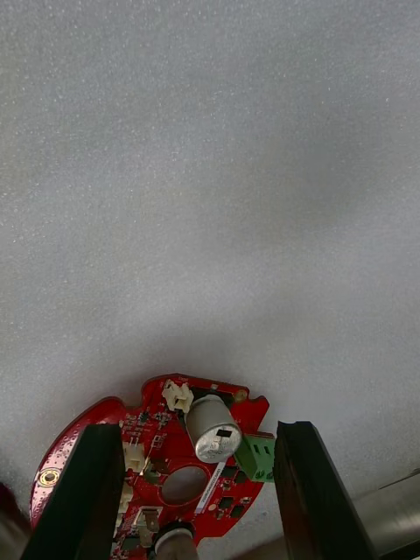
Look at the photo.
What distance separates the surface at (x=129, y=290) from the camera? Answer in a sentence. Looking through the camera, the surface at (x=129, y=290) is about 110 mm away.
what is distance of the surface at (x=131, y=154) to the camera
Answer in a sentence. The distance from the camera to the surface at (x=131, y=154) is 96 mm.
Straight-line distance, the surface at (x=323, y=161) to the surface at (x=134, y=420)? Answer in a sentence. The Euclidean distance from the surface at (x=323, y=161) to the surface at (x=134, y=420) measures 103 mm.
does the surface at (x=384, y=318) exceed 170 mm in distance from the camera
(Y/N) N
